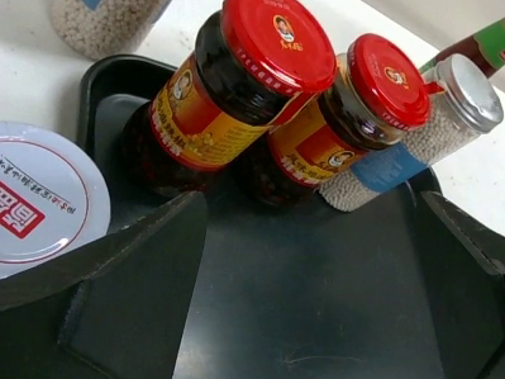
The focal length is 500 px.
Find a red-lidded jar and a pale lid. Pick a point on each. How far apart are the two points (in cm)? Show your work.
Red-lidded jar: at (262, 60), depth ≈ 22.1 cm
Pale lid: at (20, 198), depth ≈ 16.3 cm
Difference across the image ≈ 9.3 cm
Depth difference = 22.1 - 16.3 = 5.8 cm
Distance = √(difference across the image² + depth difference²) = √(9.3² + 5.8²) = 11.0 cm
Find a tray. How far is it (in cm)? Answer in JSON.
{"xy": [310, 345], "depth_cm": 32.9}
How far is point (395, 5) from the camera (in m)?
0.709
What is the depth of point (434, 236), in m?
0.125
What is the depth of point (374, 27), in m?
0.632
